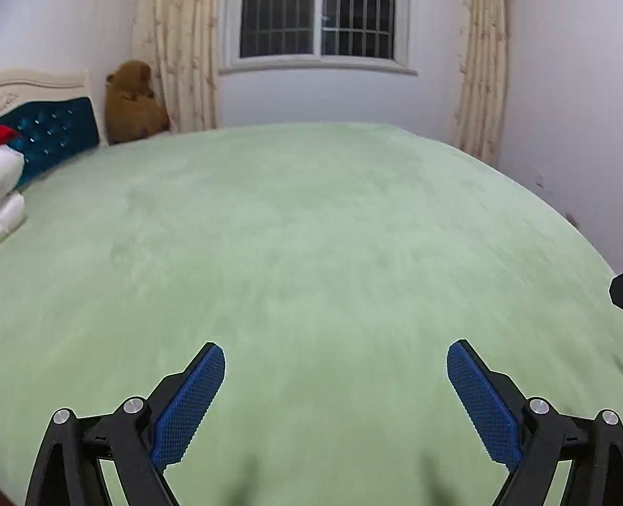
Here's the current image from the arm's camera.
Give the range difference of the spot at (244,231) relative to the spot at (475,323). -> 0.165 meters more distance.
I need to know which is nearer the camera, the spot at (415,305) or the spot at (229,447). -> The spot at (229,447) sits closer.
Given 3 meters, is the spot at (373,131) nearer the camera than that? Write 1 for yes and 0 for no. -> 1
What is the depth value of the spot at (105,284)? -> It's about 0.284 meters away.
